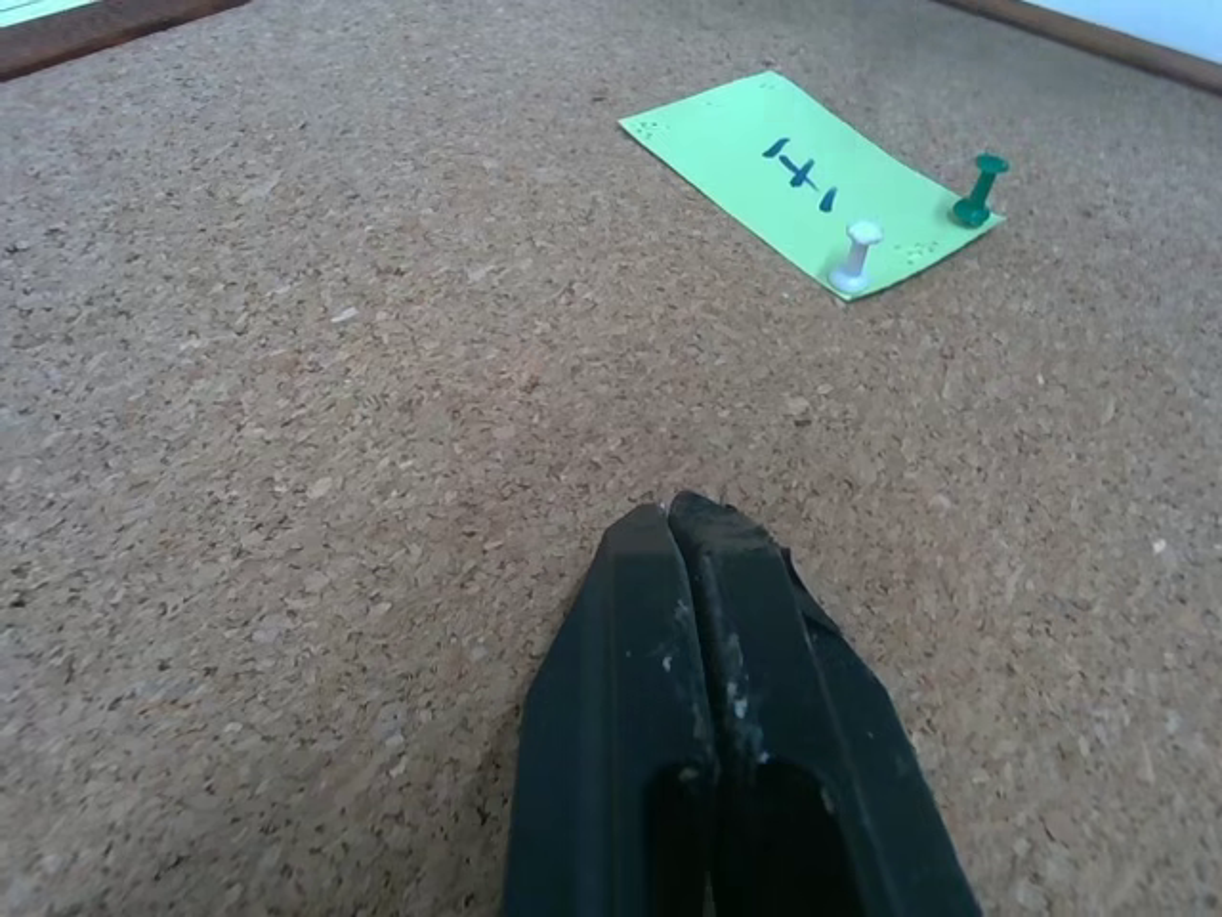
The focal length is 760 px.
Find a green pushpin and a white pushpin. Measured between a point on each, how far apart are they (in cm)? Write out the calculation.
Green pushpin: pixel (982, 193), depth: about 15.3 cm
White pushpin: pixel (856, 255), depth: about 14.0 cm
Gap in the image plane: about 3.5 cm
Depth gap = 15.3 - 14.0 = 1.3 cm
Distance = sqrt(gap in the image plane^2 + depth gap^2) = sqrt(3.5^2 + 1.3^2) = 3.7 cm
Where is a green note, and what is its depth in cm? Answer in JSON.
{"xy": [810, 176], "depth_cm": 16.7}
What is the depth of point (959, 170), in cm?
17.7
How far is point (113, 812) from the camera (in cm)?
7.8
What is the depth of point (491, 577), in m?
0.099
